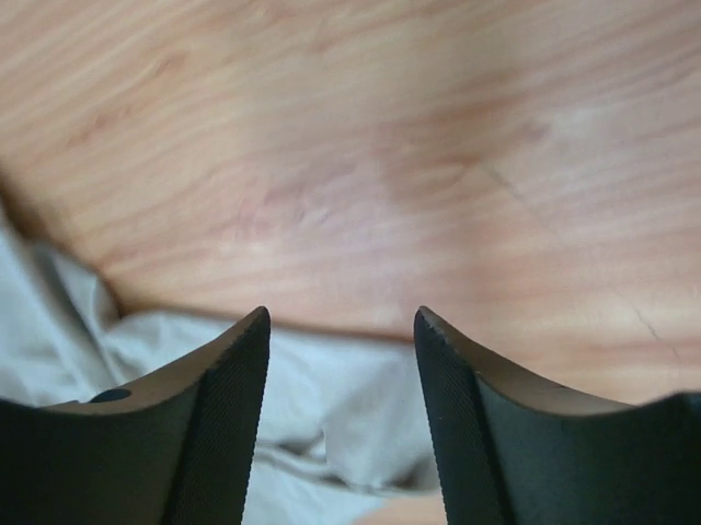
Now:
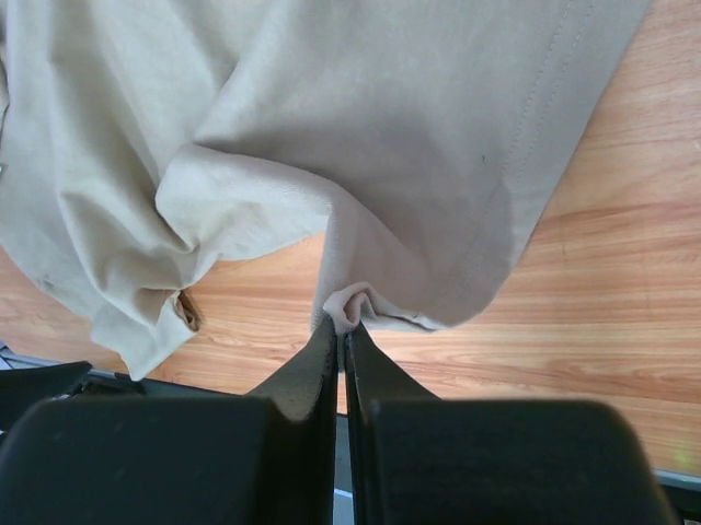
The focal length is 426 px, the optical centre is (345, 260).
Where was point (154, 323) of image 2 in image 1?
out of view
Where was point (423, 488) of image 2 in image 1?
on the gripper
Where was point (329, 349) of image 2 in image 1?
on the gripper
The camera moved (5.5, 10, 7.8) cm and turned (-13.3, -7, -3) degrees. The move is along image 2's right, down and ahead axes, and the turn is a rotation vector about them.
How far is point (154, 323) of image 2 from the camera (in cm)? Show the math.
In image 1: out of view, so can't triangulate
Estimated depth ≈ 32.5 cm
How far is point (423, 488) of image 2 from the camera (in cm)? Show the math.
In image 1: it moves with the camera, so can't triangulate
Estimated depth ≈ 3.0 cm
